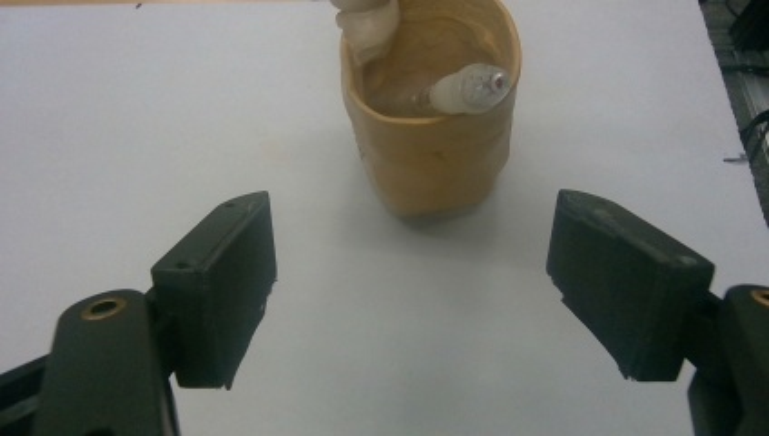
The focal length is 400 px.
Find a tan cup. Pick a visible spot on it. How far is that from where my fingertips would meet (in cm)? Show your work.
Where the fingertips would meet: pixel (414, 248), depth ≈ 11.2 cm
Tan cup: pixel (434, 158), depth ≈ 14.9 cm
Ahead = object depth - fingertip depth = 14.9 - 11.2 = 3.7 cm
Right of the fingertips ≈ 1.0 cm
Down from the fingertips ≈ -3.1 cm
Straight-line distance = √(ahead² + right² + down²) = √(3.7² + 1.0² + (-3.1)²) = 4.9 cm
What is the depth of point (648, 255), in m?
0.074
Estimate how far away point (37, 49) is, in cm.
30.1
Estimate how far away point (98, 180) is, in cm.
23.5
